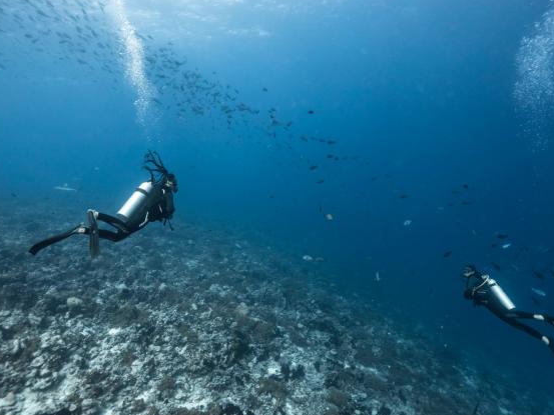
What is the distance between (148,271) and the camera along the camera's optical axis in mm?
13153

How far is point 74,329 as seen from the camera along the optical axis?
331 inches

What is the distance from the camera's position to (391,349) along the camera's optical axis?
449 inches

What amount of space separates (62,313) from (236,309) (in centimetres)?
532

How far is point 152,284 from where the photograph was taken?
1194 cm

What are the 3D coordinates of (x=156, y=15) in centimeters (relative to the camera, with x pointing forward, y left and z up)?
(3242, 1356, 2185)

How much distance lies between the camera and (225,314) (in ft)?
34.3

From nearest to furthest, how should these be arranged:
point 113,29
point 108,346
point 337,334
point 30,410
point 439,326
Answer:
point 30,410 < point 108,346 < point 337,334 < point 439,326 < point 113,29

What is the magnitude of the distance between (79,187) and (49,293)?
41.9m

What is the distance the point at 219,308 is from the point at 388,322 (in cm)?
901

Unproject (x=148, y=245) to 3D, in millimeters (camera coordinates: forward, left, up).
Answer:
(17065, 7389, -2189)

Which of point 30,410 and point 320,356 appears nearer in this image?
point 30,410

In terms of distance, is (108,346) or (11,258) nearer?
(108,346)

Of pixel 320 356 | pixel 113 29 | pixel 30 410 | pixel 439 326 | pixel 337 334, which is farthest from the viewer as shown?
pixel 113 29

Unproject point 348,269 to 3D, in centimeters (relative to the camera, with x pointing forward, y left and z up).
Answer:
(2585, -653, -563)

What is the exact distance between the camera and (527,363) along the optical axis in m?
19.2

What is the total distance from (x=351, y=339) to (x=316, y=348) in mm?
2033

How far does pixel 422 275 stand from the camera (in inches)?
1499

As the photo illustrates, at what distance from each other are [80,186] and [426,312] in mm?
50710

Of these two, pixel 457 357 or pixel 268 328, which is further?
pixel 457 357

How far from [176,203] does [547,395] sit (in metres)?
45.9

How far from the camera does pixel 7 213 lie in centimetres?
2134

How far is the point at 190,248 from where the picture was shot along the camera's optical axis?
1806 cm
